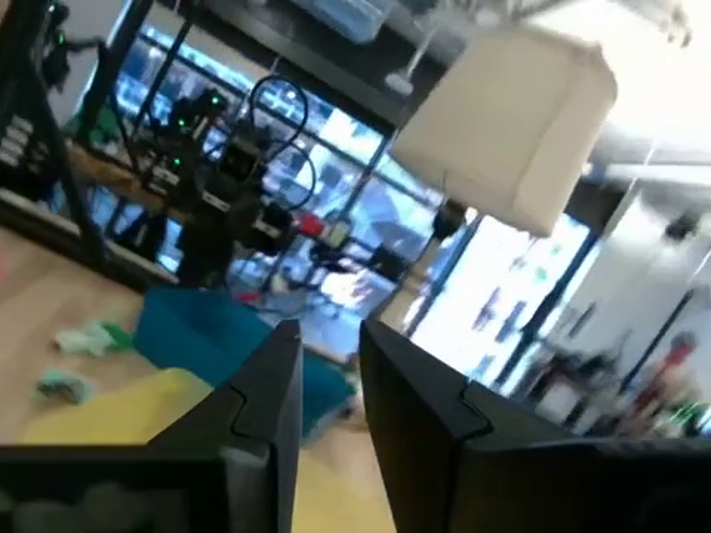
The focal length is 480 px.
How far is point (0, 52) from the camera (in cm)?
64.9
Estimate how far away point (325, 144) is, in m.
4.401
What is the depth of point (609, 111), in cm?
58.9
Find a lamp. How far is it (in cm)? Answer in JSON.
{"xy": [496, 138], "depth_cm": 56.9}
